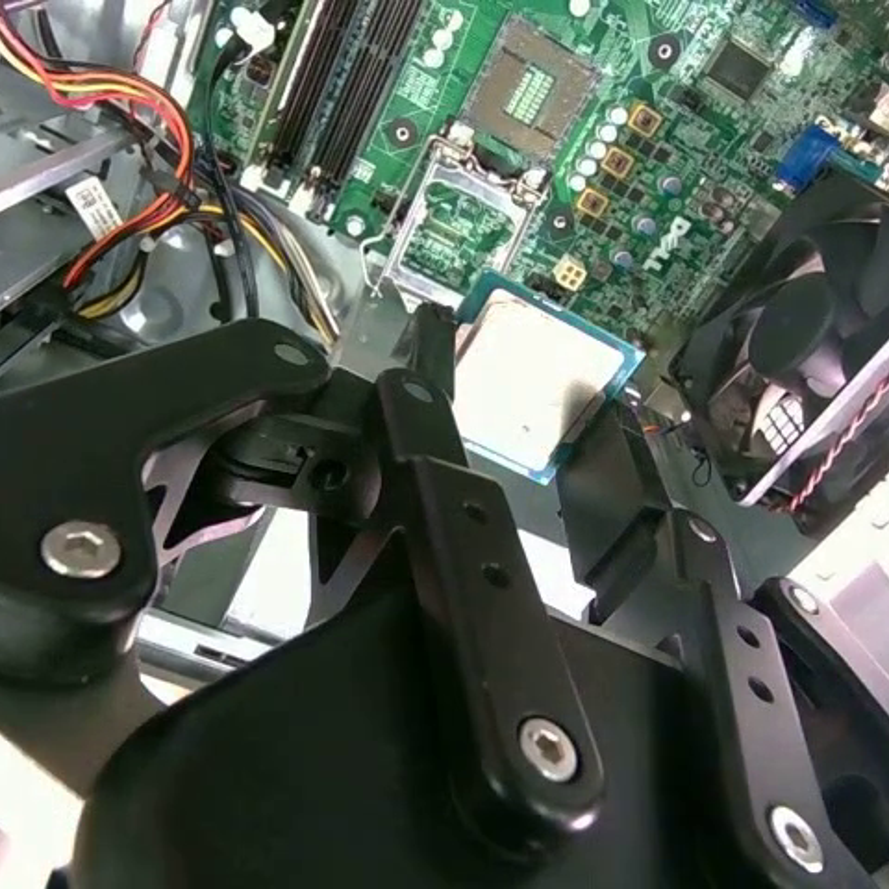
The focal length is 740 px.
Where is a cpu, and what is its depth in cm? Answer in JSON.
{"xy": [534, 380], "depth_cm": 15.4}
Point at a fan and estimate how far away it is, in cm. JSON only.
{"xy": [839, 313], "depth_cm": 21.6}
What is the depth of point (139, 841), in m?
0.05
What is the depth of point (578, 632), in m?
0.09
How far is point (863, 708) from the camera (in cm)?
9.9
